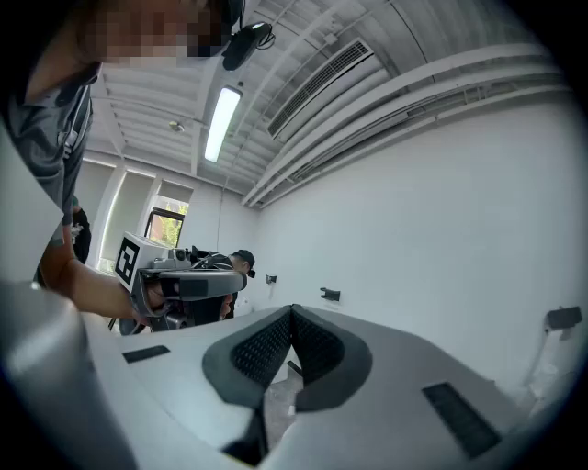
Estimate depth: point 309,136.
1.25 m
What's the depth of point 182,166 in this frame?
2.00 m
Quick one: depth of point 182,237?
2.12 m
